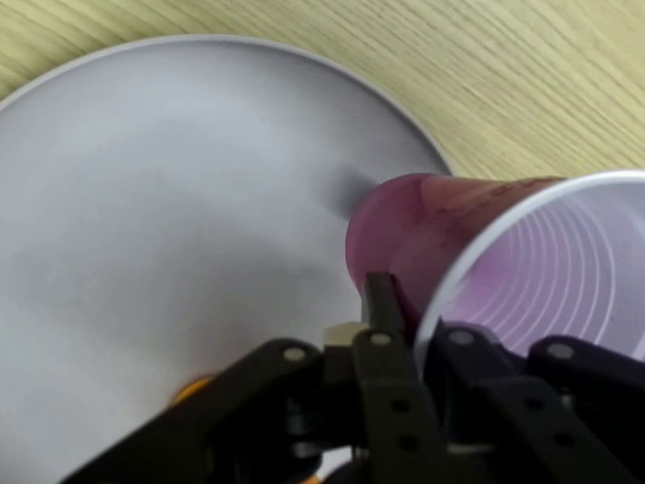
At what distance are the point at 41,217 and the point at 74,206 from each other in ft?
0.045

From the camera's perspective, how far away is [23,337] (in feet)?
0.842

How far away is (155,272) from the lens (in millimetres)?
265

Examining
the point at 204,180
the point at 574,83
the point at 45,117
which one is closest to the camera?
the point at 45,117

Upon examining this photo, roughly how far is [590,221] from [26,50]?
208 mm

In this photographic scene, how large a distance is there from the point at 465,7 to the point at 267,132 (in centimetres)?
10.0

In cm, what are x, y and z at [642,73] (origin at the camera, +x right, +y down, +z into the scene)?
(14.9, -7.9, 29.7)

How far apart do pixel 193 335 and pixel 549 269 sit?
157mm

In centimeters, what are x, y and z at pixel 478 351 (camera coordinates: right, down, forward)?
(3.1, 2.2, 12.5)

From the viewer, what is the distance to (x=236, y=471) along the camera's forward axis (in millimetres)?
102

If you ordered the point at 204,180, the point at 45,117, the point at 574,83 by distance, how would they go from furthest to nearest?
the point at 574,83 → the point at 204,180 → the point at 45,117

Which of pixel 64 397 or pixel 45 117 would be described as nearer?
pixel 45 117

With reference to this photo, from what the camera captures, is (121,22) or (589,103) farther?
(589,103)

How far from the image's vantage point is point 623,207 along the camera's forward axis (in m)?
0.170

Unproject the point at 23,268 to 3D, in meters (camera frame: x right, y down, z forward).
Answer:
(-0.126, 0.011, 0.247)

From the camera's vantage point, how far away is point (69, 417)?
27.5cm

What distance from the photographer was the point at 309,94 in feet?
0.837

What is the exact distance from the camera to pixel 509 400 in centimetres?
10.1

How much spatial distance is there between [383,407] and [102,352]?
205mm

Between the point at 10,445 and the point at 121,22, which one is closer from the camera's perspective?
the point at 121,22

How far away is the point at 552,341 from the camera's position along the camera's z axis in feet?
0.420

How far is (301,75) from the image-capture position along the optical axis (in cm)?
25.2

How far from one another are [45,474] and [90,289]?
0.319ft
